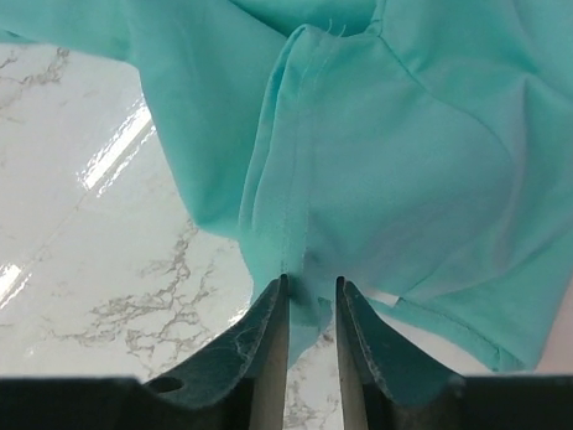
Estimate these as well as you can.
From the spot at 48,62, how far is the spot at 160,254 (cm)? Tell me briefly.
It's about 12.5 cm.

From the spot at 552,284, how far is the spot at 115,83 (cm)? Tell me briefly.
It's about 26.4 cm.

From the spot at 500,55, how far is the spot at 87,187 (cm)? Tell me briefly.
It's about 23.6 cm.

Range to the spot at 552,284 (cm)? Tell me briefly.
Around 24.9 cm.

